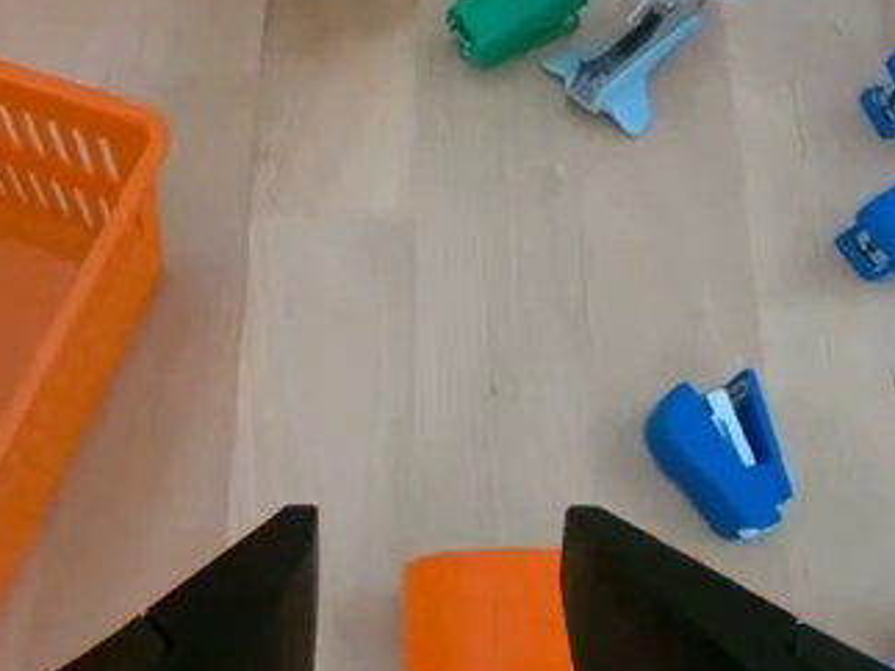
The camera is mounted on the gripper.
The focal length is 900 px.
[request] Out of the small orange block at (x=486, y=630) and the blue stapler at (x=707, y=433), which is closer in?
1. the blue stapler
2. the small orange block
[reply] 2.
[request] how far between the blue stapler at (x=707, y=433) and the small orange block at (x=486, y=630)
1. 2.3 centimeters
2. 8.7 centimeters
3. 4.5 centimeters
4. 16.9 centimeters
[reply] 2.
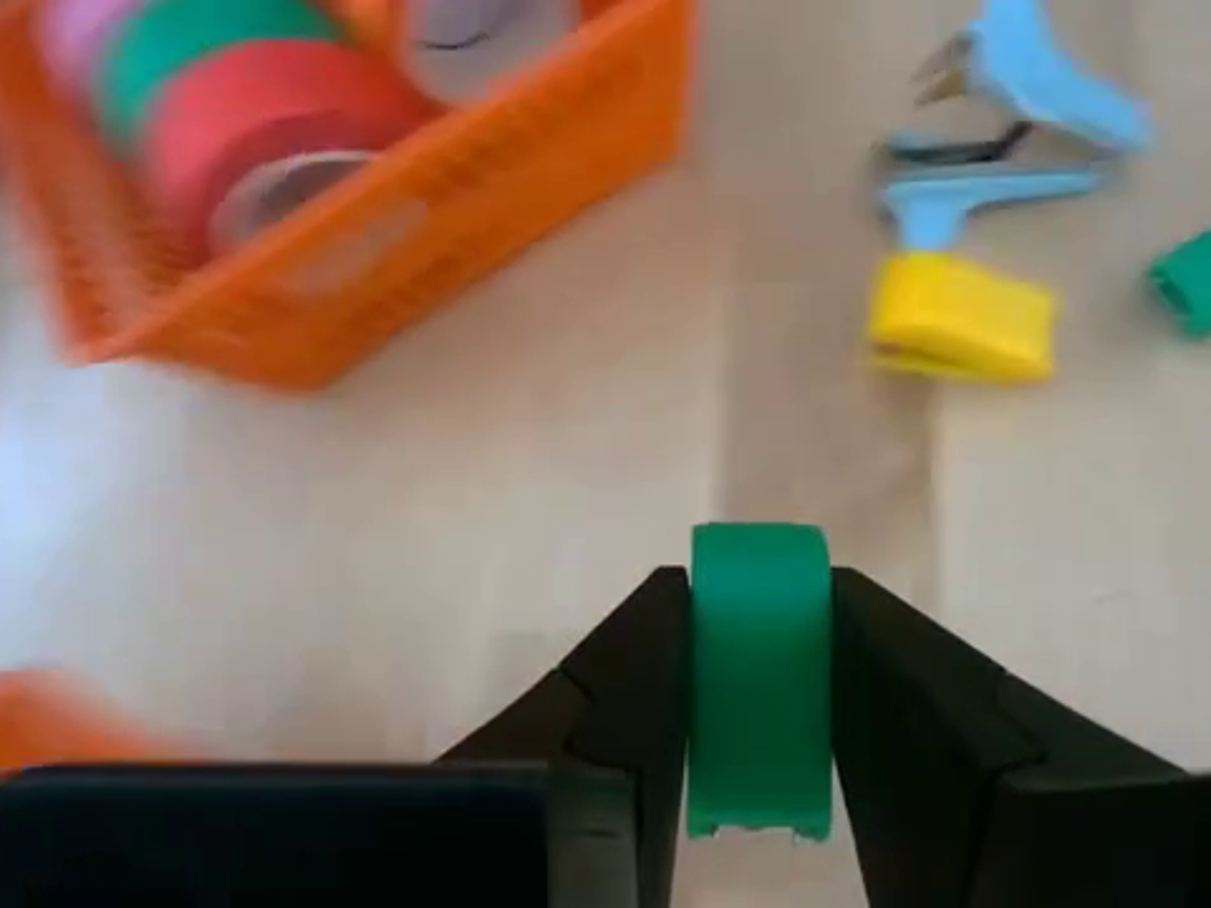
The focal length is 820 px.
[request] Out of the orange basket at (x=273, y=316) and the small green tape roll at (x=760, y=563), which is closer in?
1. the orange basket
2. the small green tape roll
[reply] 2.
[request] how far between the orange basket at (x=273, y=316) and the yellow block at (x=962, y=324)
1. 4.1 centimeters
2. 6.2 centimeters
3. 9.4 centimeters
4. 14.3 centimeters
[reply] 4.
